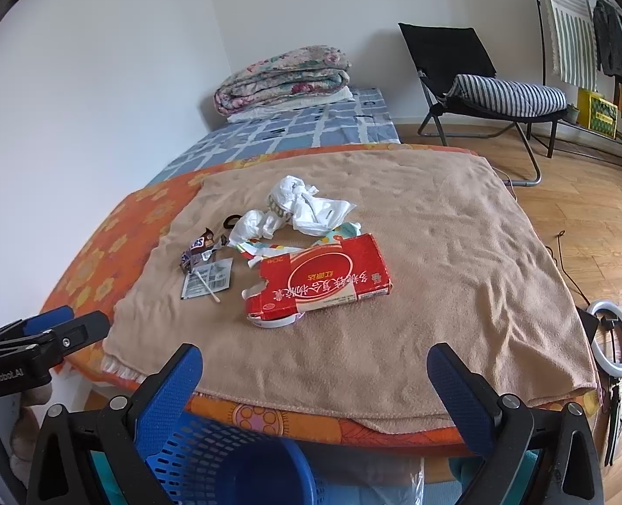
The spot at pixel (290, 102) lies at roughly 48.9in from the camera.
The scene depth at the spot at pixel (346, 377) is 8.9in.
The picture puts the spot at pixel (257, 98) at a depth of 48.1in.
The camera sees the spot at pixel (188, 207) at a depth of 21.3in.
